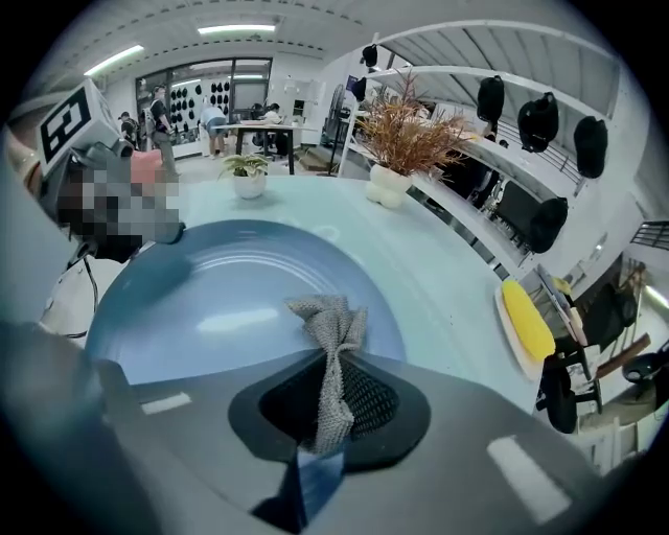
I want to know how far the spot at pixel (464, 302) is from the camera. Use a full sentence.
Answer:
Along the camera's viewing axis, the spot at pixel (464, 302) is 7.4 in out.
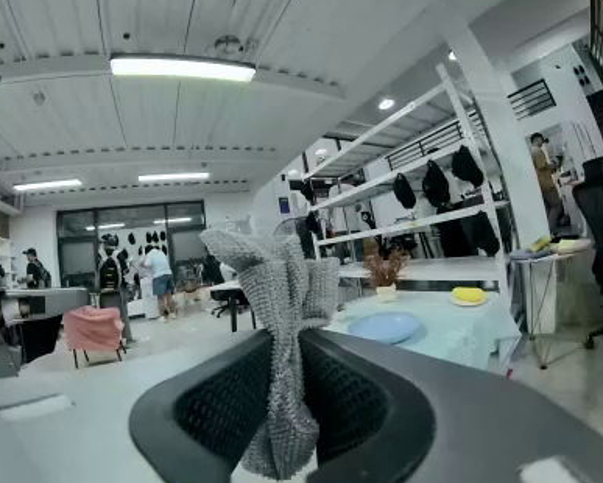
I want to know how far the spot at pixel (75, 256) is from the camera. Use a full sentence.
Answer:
Along the camera's viewing axis, the spot at pixel (75, 256) is 152.6 in out.
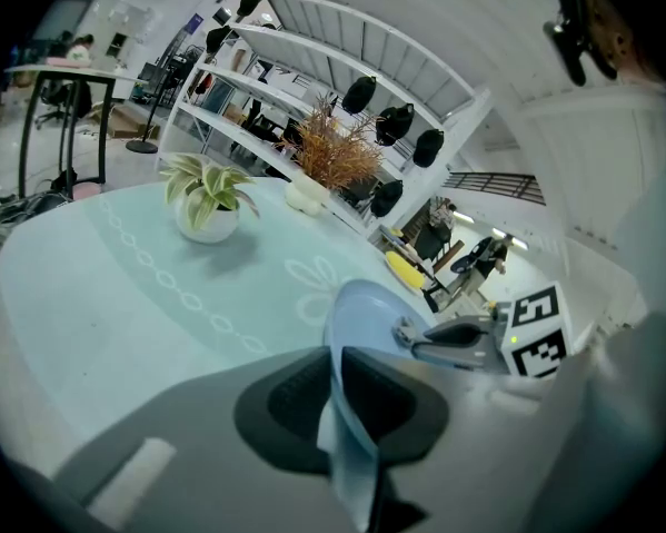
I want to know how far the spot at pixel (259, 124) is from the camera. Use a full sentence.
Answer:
Along the camera's viewing axis, the spot at pixel (259, 124) is 66.6 in out.
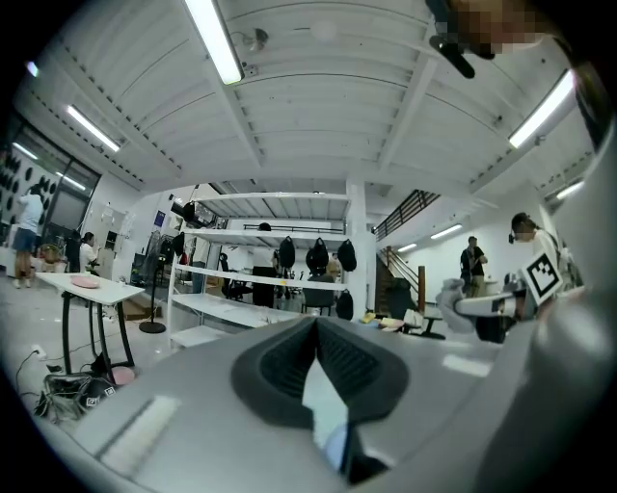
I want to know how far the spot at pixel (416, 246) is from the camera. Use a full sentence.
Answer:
Along the camera's viewing axis, the spot at pixel (416, 246) is 194.1 in out.
